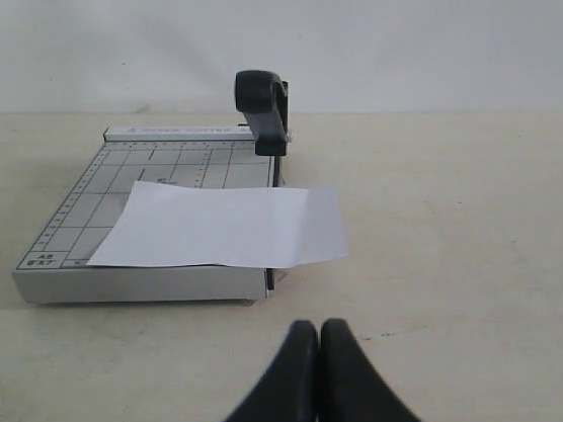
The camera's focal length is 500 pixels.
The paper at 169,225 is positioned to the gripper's left.
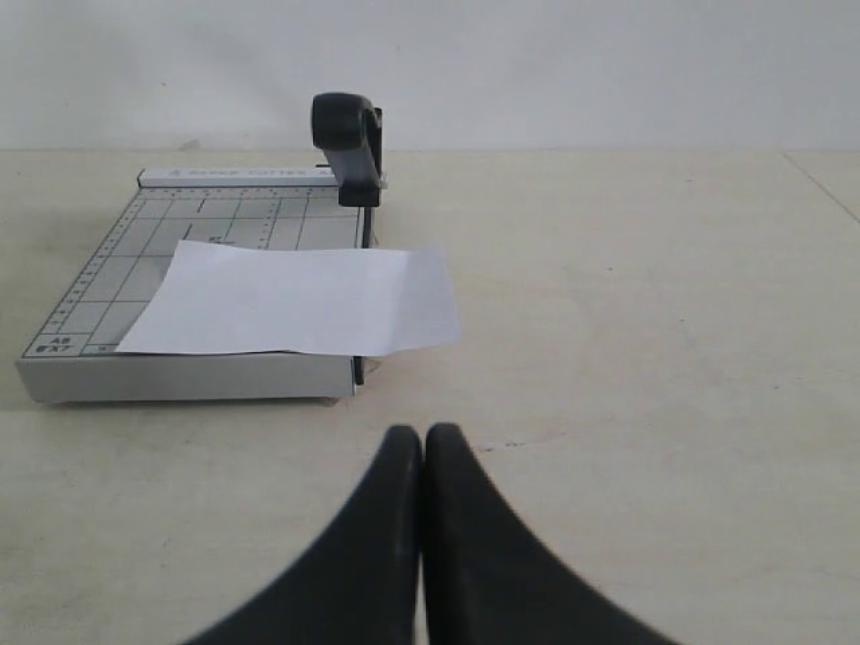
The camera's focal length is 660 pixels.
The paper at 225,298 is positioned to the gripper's left.
